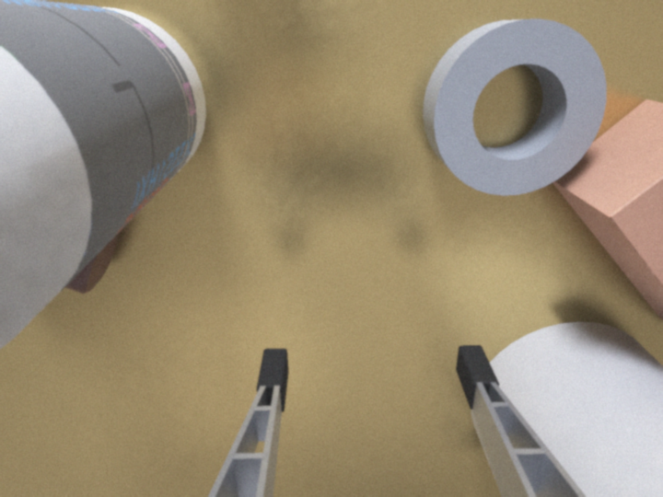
How distant is the spot at pixel [366, 150] from the spot at pixel [532, 101] in inches? Digits only.
=> 2.6
I want to know how far the spot at pixel [248, 88] is from the camera. I need it in inches. Digits only.
=> 6.9
How far would I have to move to get from the spot at pixel [374, 73] to the spot at pixel [273, 298] in a straight line in inches? Digits only.
=> 4.1
depth from camera for the spot at pixel [519, 189]
I need it in inches. Digits only.
=> 6.9
Work out how far the spot at pixel [366, 150] is from the camera's viewpoint. I need it in inches. Digits only.
=> 7.3
What's farther from the viewpoint: the spot at pixel [122, 14] or the spot at pixel [374, 73]?
=> spot at pixel [374, 73]
